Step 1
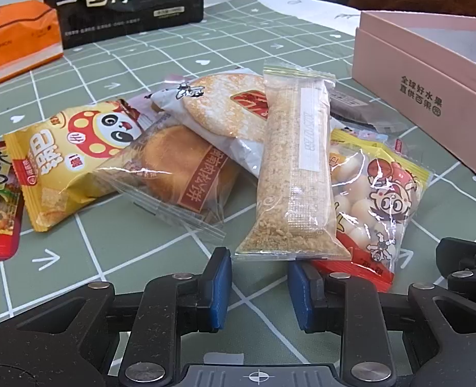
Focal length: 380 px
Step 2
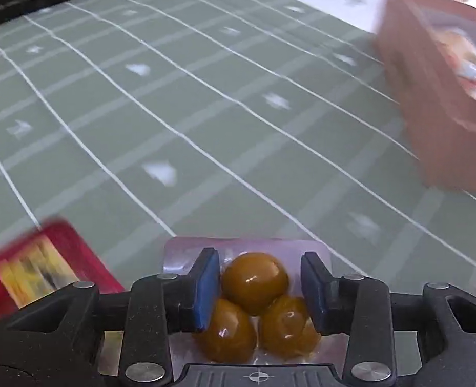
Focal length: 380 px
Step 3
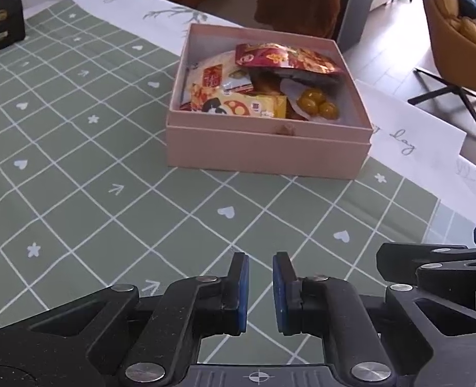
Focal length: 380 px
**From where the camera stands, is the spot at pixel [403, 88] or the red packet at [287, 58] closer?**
red packet at [287, 58]

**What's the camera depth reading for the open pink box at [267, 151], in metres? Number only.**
0.38

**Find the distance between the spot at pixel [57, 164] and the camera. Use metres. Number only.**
0.38

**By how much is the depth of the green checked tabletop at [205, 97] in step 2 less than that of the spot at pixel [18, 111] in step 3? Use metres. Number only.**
0.16

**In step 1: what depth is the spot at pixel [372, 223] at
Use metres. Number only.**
0.15

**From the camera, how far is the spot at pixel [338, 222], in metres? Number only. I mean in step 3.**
0.37

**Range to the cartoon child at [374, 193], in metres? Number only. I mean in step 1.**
0.16

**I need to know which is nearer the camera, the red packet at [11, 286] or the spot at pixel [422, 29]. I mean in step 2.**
red packet at [11, 286]

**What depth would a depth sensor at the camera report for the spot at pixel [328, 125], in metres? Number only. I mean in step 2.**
0.26

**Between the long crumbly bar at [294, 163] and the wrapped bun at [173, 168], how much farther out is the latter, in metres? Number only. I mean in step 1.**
0.06

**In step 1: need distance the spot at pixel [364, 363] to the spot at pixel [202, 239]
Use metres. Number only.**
0.14

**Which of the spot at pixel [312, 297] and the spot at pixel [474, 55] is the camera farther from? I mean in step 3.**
spot at pixel [474, 55]

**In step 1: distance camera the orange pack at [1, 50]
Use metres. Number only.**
0.39

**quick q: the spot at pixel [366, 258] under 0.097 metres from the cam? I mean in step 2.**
no

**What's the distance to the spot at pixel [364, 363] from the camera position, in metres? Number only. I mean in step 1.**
0.06

